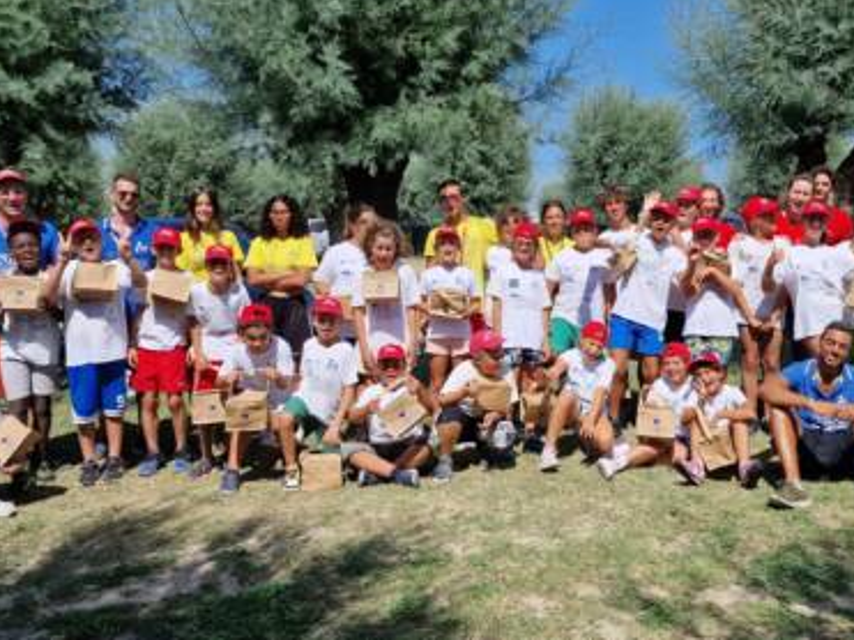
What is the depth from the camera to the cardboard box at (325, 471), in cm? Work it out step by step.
Edges: (300, 471), (344, 471)
Actual size parallel to the image plane ≈ 29.4 cm
Apparent size = 344 - 300 = 44 px
Focal length ≈ 820 px
Distance = focal length × actual size / apparent size = 820 × 29.4 / 44 = 547.9 cm
